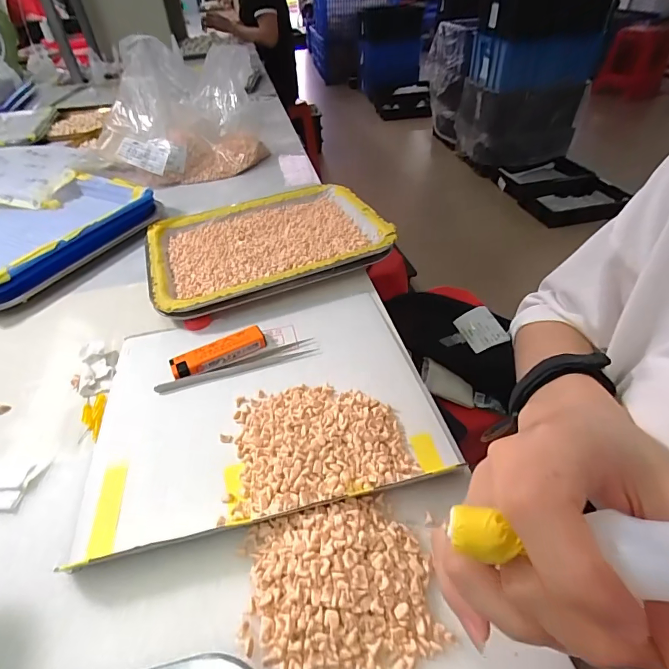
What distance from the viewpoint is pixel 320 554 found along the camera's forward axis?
0.727 feet

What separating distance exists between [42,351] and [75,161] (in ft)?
1.25

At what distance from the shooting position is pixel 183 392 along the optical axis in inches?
12.83

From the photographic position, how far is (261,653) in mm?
210

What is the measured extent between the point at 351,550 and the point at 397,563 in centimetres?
2.6

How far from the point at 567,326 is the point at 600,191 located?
6.569 feet

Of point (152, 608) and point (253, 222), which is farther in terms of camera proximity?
point (253, 222)

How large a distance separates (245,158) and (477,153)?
1.83m

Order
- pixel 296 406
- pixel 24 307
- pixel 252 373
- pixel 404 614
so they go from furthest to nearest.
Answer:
pixel 24 307 > pixel 252 373 > pixel 296 406 > pixel 404 614

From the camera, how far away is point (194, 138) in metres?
0.62

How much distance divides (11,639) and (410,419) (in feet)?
0.85

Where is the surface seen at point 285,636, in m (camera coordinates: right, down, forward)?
(-0.024, 0.144, 0.206)

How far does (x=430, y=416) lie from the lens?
0.31 meters

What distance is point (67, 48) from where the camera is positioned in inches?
42.48

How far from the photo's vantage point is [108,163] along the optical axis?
59.3cm

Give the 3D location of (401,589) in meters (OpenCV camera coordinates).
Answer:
(0.034, 0.129, 0.219)

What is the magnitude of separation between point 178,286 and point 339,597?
312 mm

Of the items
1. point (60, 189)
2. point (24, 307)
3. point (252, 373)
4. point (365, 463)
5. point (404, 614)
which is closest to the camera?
point (404, 614)

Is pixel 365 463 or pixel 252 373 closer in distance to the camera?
pixel 365 463

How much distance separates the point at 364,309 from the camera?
39.8 centimetres

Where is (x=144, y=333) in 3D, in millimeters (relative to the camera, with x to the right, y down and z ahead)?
(-186, -3, 387)

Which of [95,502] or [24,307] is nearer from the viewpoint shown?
[95,502]

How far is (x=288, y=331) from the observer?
0.37 meters
